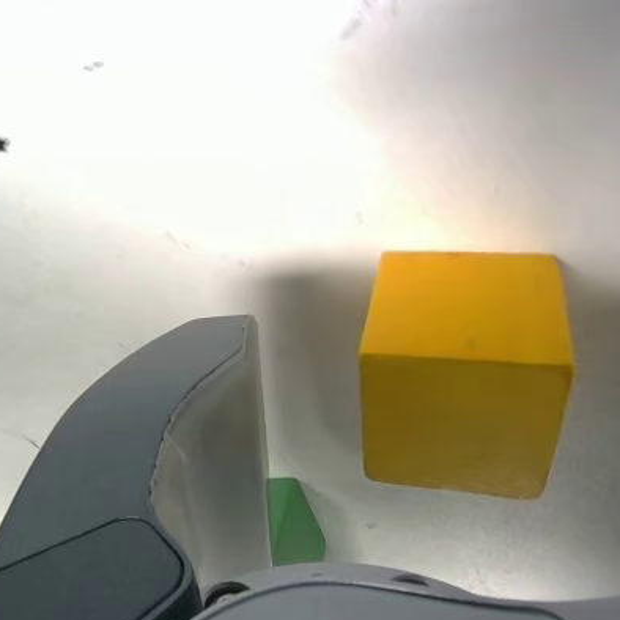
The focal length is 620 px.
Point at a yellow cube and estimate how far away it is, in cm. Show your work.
Position in the image: (466, 350)
Endpoints: (360, 370), (571, 378)
Size in pixels = √((571 − 360)² + (378 − 370)²) = 211 px
True size ≈ 3.6 cm
Depth = focal length × true size ÷ size in pixels = 620 × 3.6 ÷ 211 = 10.6 cm
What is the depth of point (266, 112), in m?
0.136
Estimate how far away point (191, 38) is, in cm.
13.0
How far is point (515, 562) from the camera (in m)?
0.217
